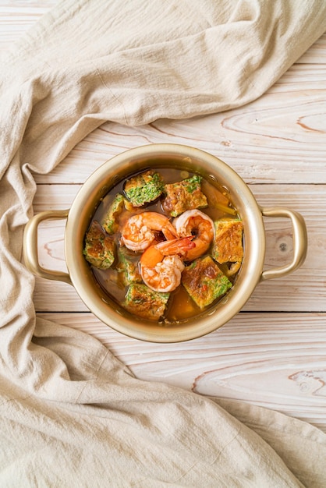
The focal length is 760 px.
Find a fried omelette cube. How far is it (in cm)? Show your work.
Position in the image: (204, 281)
Opposite edges: (193, 261), (214, 299)
Apparent span = √((214 − 193)² + (299 − 261)²) = 43 px
Actual span ≈ 3.8 cm
Depth = focal length × actual span ÷ apparent span = 760 × 3.8 ÷ 43 = 67.2 cm
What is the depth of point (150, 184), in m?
0.645
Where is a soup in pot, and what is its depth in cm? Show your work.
Position in the image: (166, 244)
Opposite edges: (88, 261), (241, 227)
Apparent span = √((241 − 88)² + (261 − 227)²) = 157 px
Actual span ≈ 13.4 cm
Depth = focal length × actual span ÷ apparent span = 760 × 13.4 ÷ 157 = 64.9 cm
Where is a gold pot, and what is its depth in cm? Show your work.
Position in the image: (157, 160)
Opposite edges: (23, 240), (306, 240)
Apparent span = 306 − 23 = 283 px
Actual span ≈ 23.3 cm
Depth = focal length × actual span ÷ apparent span = 760 × 23.3 ÷ 283 = 62.6 cm
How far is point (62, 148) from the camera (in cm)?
67.6
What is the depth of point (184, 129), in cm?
69.1
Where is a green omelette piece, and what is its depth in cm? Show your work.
Position in the image: (99, 247)
Opposite edges: (93, 221), (104, 269)
Apparent span = √((104 − 93)² + (269 − 221)²) = 49 px
Actual span ≈ 4.1 cm
Depth = focal length × actual span ÷ apparent span = 760 × 4.1 ÷ 49 = 63.6 cm
